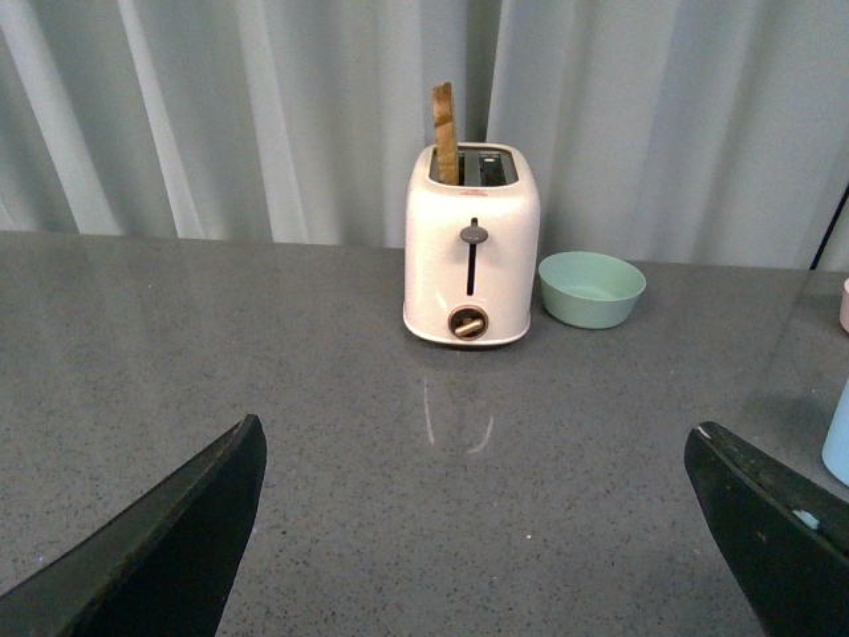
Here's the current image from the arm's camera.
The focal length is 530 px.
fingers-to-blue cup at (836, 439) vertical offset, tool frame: Down 8.4 inches
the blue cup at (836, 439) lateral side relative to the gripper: Right
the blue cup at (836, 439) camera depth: 16.1 inches
